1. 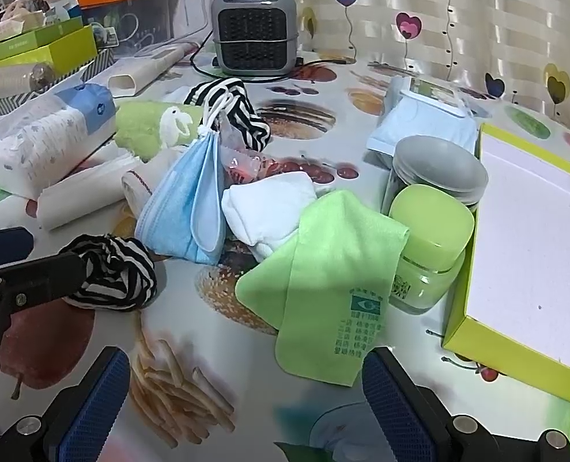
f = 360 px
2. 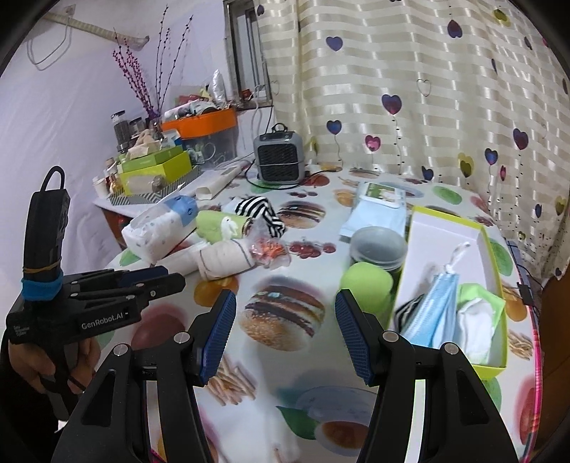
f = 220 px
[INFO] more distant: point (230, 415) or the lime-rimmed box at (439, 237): the lime-rimmed box at (439, 237)
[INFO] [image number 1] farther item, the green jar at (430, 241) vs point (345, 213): point (345, 213)
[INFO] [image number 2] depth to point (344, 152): 61.8 cm
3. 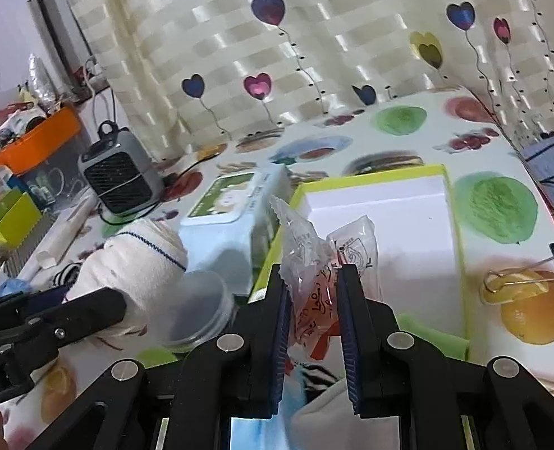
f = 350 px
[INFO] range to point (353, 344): 8.2 cm
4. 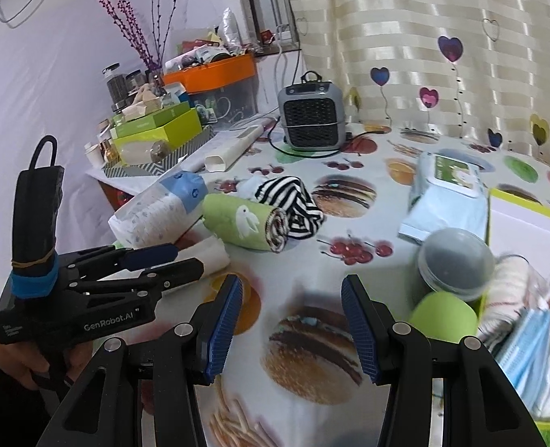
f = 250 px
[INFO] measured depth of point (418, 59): 40.1 cm
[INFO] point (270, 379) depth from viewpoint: 17.7 cm
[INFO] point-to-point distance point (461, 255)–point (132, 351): 21.9 cm
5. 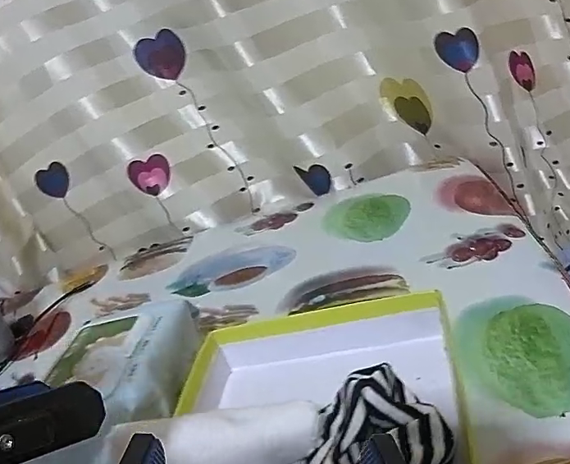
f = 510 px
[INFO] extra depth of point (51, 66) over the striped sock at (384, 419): 32.4 cm
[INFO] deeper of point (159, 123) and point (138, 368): point (159, 123)
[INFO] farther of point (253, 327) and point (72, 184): point (72, 184)
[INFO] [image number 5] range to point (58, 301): 54.9 cm
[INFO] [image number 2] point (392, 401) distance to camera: 4.4 cm
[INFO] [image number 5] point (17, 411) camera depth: 12.6 cm
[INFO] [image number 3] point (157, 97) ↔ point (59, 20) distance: 43.9 cm
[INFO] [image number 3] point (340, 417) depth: 14.4 cm
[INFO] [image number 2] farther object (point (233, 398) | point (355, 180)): point (355, 180)
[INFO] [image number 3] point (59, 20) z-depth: 66.9 cm
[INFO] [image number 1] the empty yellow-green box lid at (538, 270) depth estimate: 23.1 cm
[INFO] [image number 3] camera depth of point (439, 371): 6.7 cm
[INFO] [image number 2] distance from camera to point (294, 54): 46.4 cm
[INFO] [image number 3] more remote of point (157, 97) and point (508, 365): point (157, 97)
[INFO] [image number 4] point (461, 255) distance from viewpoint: 15.9 cm
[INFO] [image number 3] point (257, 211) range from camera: 30.8 cm
